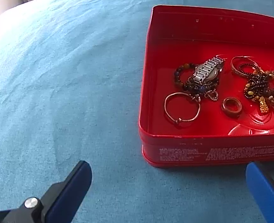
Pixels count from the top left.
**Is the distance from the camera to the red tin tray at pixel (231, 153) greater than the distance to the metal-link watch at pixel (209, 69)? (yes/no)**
No.

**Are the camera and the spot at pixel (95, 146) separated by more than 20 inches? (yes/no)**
No.

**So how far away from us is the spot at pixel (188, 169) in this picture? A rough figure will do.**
Roughly 19 centimetres.

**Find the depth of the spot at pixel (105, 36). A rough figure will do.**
Roughly 35 centimetres.

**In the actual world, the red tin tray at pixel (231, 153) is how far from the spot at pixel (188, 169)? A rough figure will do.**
Roughly 5 centimetres.

